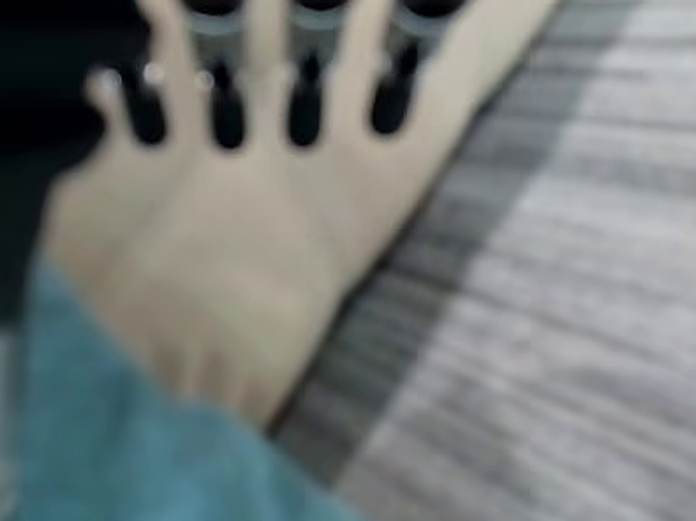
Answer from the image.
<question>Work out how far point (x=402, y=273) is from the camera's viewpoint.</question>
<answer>18.4 in.</answer>
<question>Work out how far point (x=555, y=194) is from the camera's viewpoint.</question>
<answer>18.3 in.</answer>
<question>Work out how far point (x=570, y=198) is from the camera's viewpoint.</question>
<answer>18.0 in.</answer>
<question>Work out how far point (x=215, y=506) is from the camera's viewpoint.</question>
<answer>6.5 in.</answer>
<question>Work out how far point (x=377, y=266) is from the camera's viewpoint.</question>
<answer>18.9 in.</answer>
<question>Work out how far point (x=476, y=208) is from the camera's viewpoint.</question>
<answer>19.0 in.</answer>
